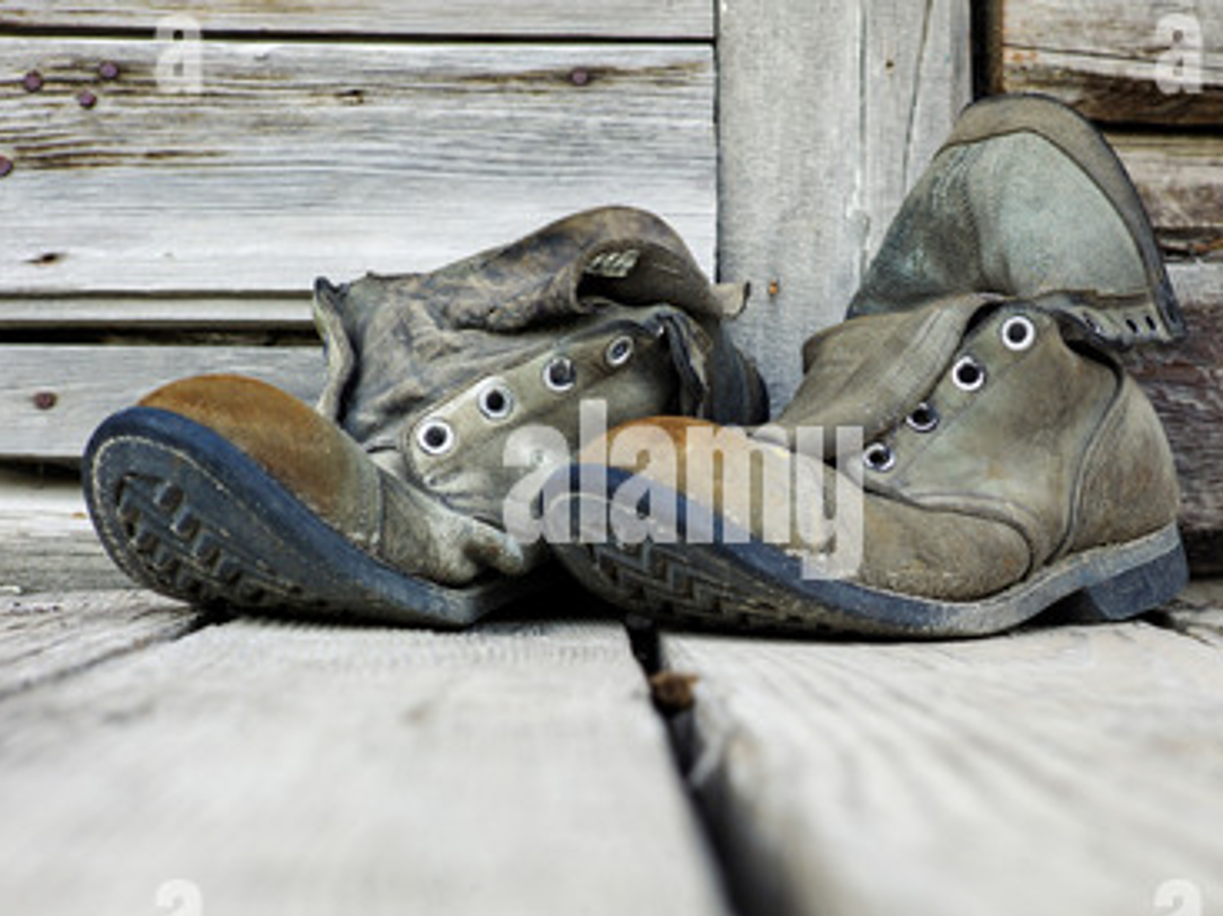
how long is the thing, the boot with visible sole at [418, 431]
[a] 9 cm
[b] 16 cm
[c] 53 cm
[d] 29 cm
[d]
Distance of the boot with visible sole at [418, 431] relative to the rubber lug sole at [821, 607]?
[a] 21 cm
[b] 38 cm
[a]
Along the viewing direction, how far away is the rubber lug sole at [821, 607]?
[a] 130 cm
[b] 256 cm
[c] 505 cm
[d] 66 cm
[d]
